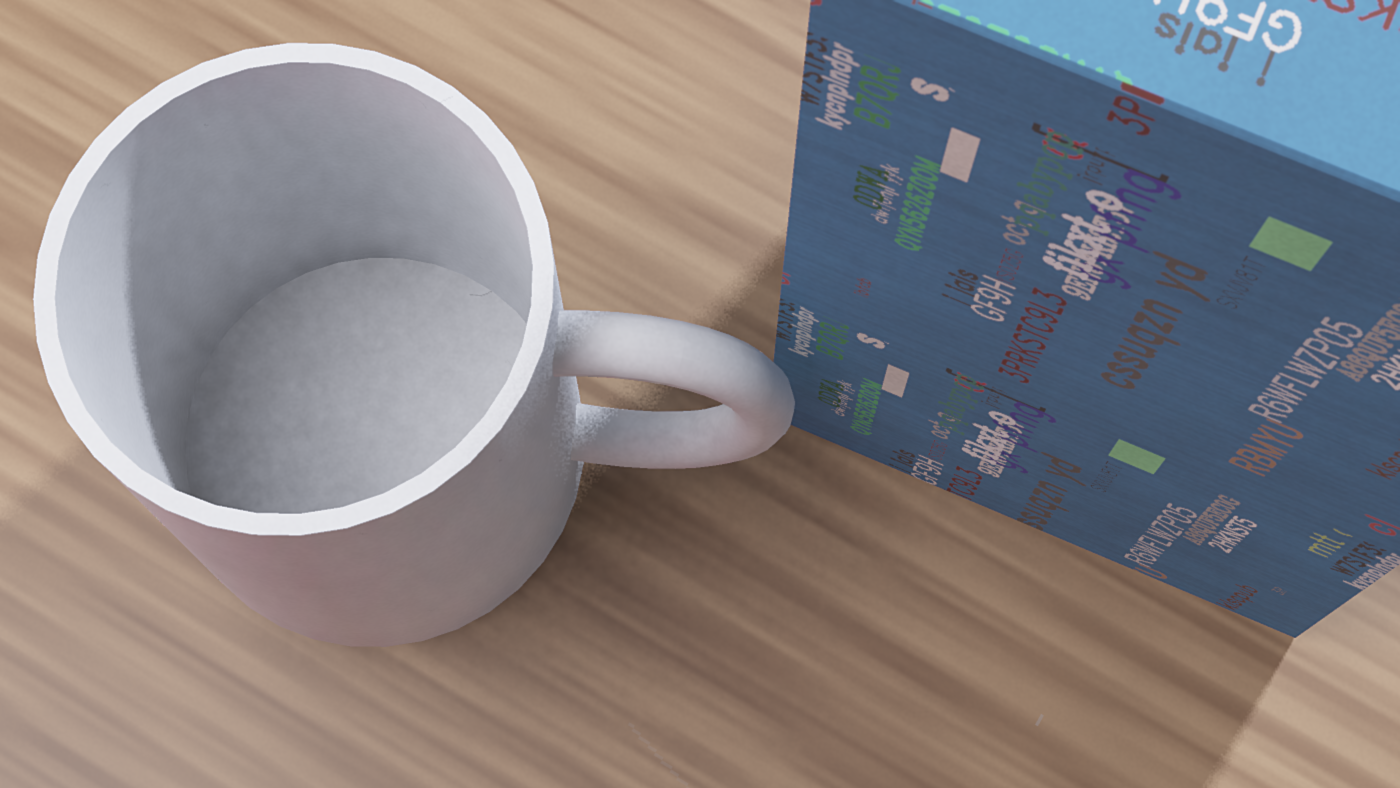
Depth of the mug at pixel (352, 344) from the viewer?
Approx. 16.6 inches
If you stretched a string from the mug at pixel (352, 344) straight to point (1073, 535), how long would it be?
Approx. 5.3 inches
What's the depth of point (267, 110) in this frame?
Approx. 14.1 inches
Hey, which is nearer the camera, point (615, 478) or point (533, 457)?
Point (533, 457)
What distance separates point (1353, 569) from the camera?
Approx. 14.2 inches
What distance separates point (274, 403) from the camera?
Approx. 16.5 inches
